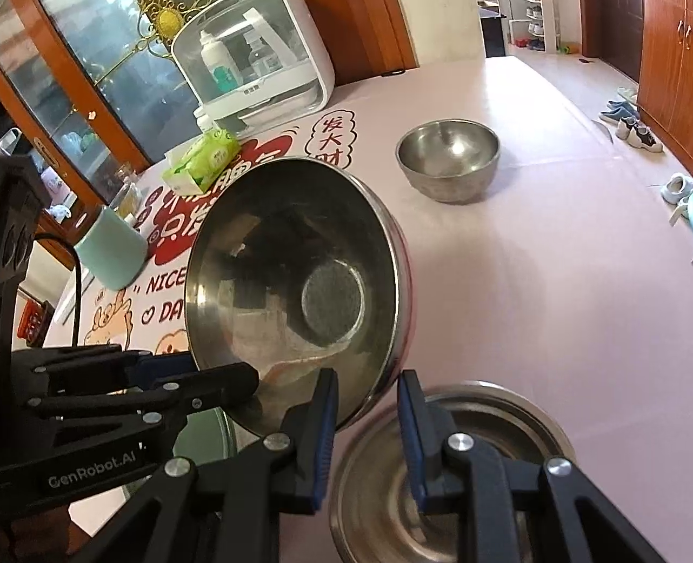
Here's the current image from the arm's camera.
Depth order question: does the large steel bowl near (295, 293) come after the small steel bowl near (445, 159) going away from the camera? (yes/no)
No

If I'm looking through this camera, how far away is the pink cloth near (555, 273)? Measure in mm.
253 millimetres or so.

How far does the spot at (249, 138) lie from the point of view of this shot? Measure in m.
Depth: 0.622 metres.

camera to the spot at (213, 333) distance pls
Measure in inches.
Somewhere near 6.6 inches.

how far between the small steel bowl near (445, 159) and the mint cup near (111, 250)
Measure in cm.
50.4 centimetres

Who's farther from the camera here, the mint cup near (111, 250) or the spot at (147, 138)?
The spot at (147, 138) is the more distant one.

